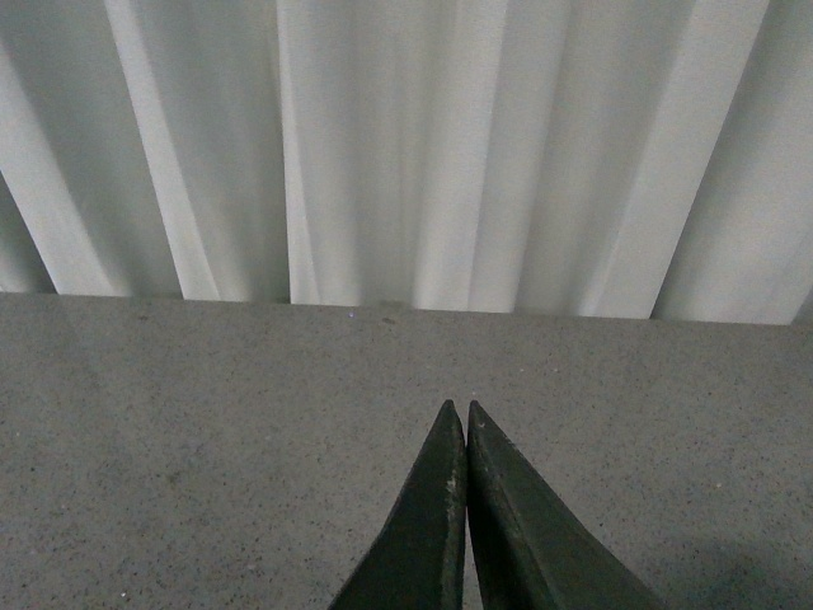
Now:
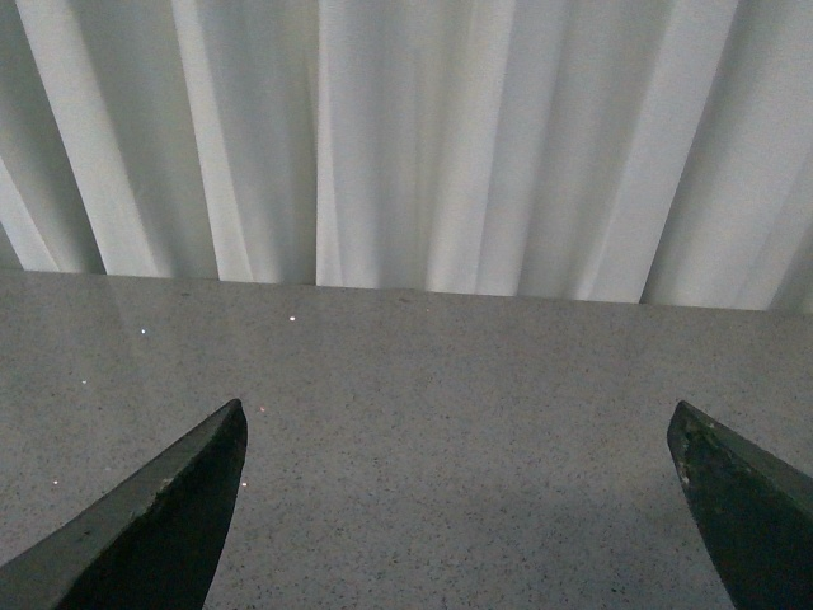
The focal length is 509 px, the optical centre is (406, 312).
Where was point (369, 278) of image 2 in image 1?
[349, 295]
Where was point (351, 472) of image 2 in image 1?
[320, 549]
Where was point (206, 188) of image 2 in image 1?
[159, 200]
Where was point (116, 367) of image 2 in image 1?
[56, 413]
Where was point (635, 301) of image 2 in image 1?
[646, 317]
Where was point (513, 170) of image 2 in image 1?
[510, 176]
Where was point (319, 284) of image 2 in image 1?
[293, 301]
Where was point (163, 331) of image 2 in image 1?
[114, 364]
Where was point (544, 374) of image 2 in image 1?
[545, 412]
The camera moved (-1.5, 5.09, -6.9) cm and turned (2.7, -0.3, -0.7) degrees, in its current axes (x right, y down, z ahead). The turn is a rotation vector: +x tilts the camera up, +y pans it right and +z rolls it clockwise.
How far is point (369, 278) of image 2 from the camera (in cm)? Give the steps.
Same point in image 1: (349, 295)
Lens distortion: small
With the camera's turn undone = (349, 295) rotated by (-2.7, 0.3, 0.7) degrees = (352, 318)
Disparity in y = 318 - 278 = 40 px
Pixels from centre = 318 - 312 = 6 px
Depth = (focal length × move down - pixels from centre × move ahead) / disparity = (509 × 5.09 - 6 × (-6.9)) / 40 = (2590.81 - (-41.4)) / 40 = 2632.21 / 40 = 65.8 cm
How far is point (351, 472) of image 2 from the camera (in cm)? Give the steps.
Same point in image 1: (320, 549)
Lens distortion: small
With the camera's turn undone = (320, 549) rotated by (-2.7, 0.3, 0.7) degrees = (318, 578)
Disparity in y = 578 - 472 = 106 px
Pixels from centre = 578 - 312 = 266 px
Depth = (focal length × move down - pixels from centre × move ahead) / disparity = (509 × 5.09 - 266 × (-6.9)) / 106 = (2590.81 - (-1835.4)) / 106 = 4426.21 / 106 = 41.8 cm
